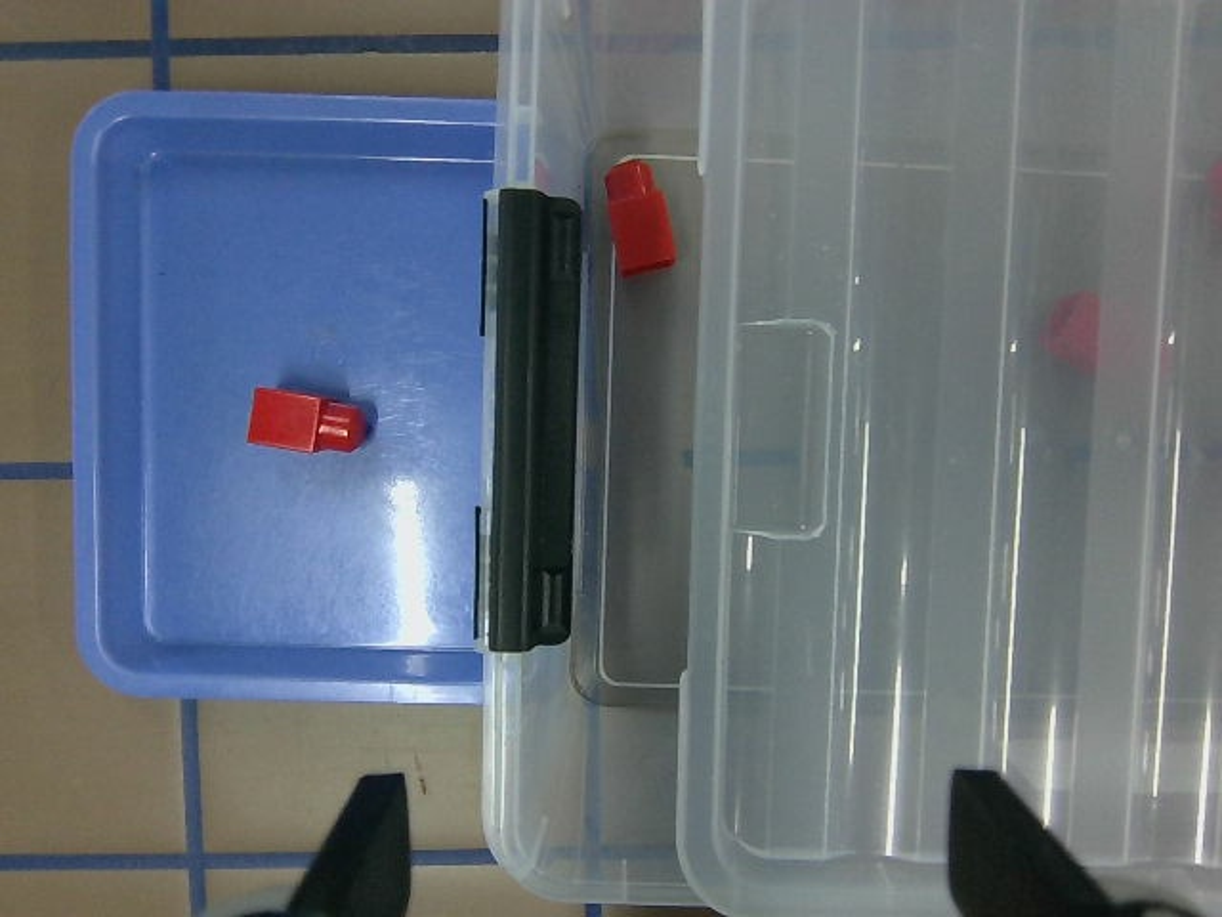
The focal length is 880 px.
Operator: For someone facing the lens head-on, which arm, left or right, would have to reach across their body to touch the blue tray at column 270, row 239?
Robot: left
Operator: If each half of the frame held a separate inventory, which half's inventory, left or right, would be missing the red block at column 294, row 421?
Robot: right
